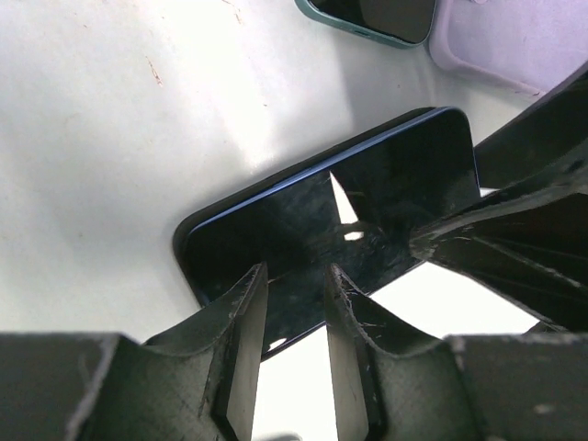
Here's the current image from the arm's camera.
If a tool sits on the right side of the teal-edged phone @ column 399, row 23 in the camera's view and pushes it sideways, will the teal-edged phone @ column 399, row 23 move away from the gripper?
no
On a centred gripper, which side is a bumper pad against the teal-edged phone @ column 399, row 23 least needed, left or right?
left
